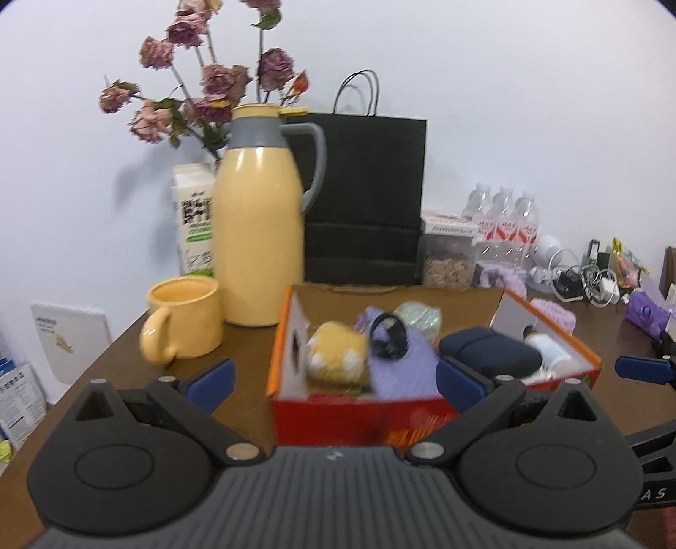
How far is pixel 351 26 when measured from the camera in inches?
20.07

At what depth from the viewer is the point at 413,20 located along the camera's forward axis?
50.0 centimetres

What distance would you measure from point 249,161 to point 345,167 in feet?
0.653

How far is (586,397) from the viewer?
6.9cm

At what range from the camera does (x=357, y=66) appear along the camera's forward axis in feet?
1.793

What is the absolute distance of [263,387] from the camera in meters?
0.319

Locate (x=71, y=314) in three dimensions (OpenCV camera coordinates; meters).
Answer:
(-0.835, 0.103, 0.732)

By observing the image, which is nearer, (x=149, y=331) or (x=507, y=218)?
(x=149, y=331)

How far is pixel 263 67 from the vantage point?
15.32 inches

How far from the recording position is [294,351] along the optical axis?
31.5 cm

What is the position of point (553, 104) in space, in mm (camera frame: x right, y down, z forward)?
(541, -440, 550)

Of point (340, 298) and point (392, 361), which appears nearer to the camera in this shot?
point (392, 361)

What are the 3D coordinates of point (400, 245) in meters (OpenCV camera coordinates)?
(0.117, -0.066, 0.560)

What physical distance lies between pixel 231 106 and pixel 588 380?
579 mm

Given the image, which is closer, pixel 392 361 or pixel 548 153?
pixel 392 361

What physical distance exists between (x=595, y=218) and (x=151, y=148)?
1164 mm

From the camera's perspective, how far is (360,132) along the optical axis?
506mm

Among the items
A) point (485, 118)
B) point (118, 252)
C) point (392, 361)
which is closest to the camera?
point (392, 361)

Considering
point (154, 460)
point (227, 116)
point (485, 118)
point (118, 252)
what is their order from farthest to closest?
point (118, 252) > point (485, 118) > point (227, 116) > point (154, 460)

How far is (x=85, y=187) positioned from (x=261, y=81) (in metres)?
0.597

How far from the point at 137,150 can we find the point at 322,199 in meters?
0.482

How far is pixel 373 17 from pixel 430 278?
1.903 ft

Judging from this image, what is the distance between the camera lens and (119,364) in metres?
0.321
